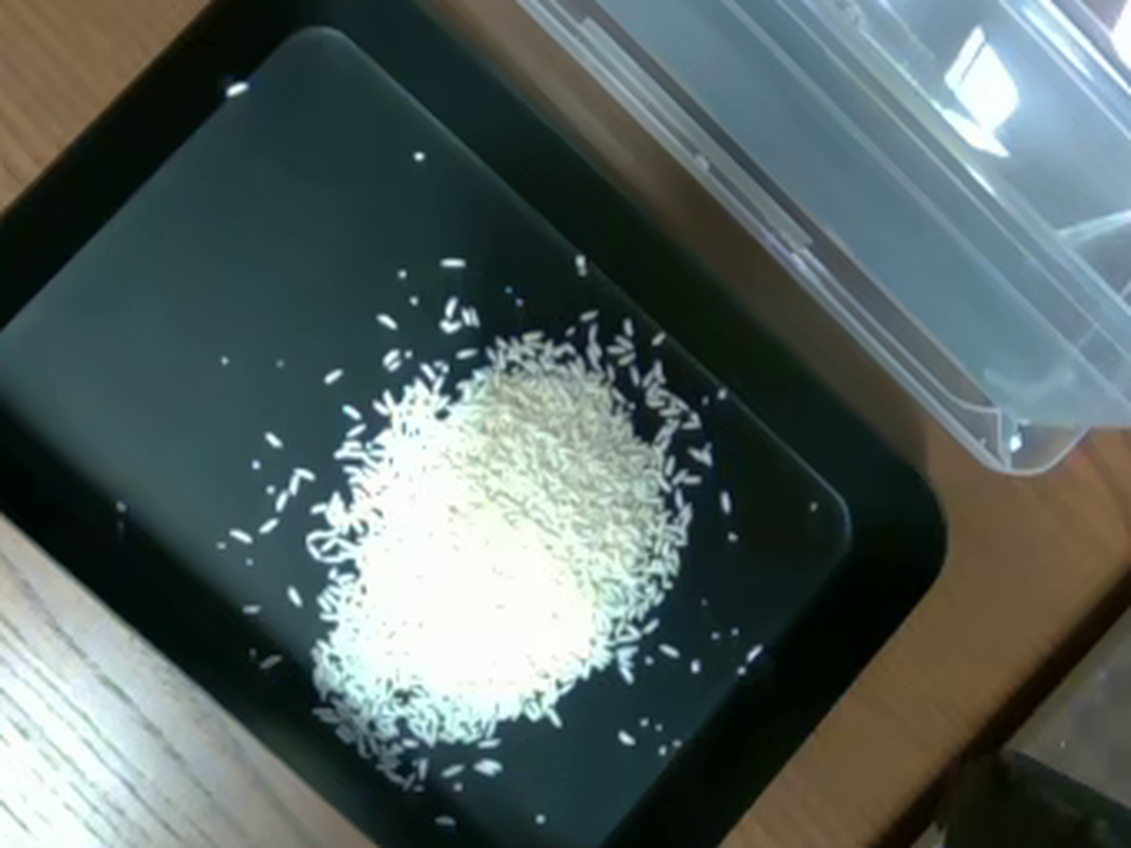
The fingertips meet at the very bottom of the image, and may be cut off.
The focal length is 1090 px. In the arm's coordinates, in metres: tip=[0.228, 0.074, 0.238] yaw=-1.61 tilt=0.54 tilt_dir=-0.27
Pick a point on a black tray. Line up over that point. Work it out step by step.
Black tray: pixel (314, 161)
Where the gripper would land: (329, 592)
Offset right in the picture ≈ -0.006 m
Offset up in the picture ≈ 0.138 m
Picture right, in the arm's axes = (cos(yaw), sin(yaw)) = (cos(-1.61), sin(-1.61)) = (-0.039, -0.999)
Picture up, in the arm's axes = (-sin(yaw), cos(yaw)) = (0.999, -0.039)
Move = offset right · picture right + offset up · picture up = -0.006 · (-0.039, -0.999) + 0.138 · (0.999, -0.039) = (0.138, 0.001) m
Target = tip + move = (0.228, 0.074) + (0.138, 0.001) = (0.366, 0.075) m
Length of the move = √(0.138² + 0.001²) = 0.138 m
Lined up before the move (within 0.02 m)? 0.138 ≥ 0.02, so no
